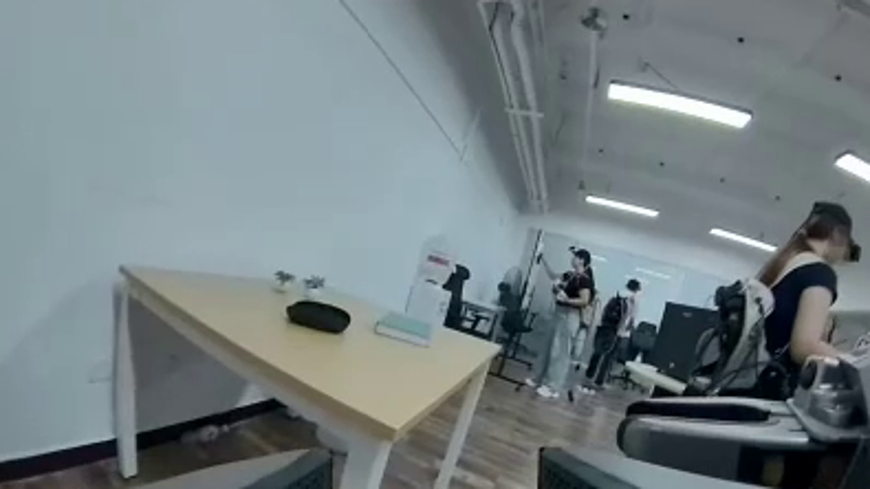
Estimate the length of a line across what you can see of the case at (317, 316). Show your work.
Actual span ≈ 16.8 cm
Opposite edges: (286, 310), (349, 322)
Span in pixels = sqrt((349 - 286)^2 + (322 - 310)^2) = 64 px
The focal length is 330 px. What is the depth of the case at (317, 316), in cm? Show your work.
Distance = focal length * actual span / span in pixels = 330 * 16.8 / 64 = 86.6 cm
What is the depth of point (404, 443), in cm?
182.6
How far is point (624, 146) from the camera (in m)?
4.752
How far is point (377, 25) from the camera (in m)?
1.632
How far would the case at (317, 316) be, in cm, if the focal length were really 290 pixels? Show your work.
Distance = focal length * actual span / span in pixels = 290 * 16.8 / 64 = 76.1 cm
